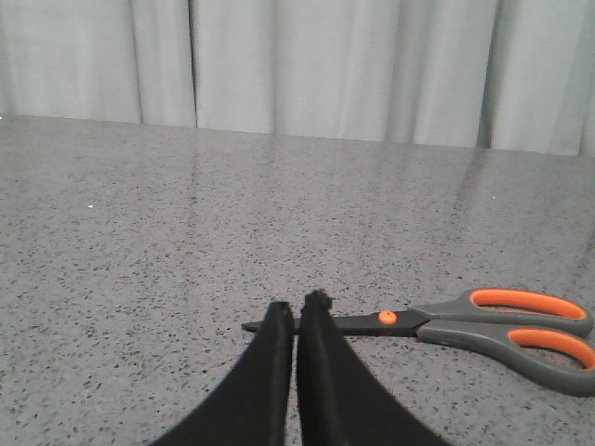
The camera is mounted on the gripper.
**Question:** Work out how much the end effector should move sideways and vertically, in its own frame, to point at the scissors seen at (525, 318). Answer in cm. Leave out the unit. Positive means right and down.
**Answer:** +13.4, +8.4

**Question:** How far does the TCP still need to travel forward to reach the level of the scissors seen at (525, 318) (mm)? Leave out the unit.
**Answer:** 128

